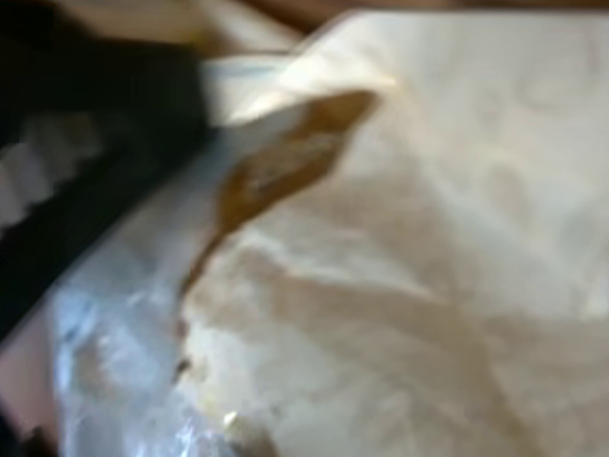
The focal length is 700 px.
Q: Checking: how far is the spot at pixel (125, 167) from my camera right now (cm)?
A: 10.9 centimetres
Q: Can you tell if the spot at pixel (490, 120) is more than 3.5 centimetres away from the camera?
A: yep
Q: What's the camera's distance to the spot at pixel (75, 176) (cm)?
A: 10.6 centimetres
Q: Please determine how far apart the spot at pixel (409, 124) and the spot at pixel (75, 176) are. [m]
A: 0.051 metres
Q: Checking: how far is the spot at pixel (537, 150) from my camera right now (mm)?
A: 81 millimetres
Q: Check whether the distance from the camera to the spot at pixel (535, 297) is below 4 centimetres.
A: nope
